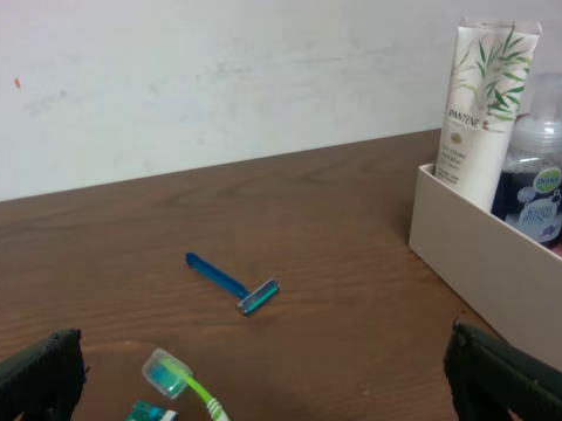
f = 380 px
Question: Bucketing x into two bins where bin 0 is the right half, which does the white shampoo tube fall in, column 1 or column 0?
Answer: column 0

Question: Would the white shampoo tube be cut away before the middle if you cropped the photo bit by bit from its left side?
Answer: no

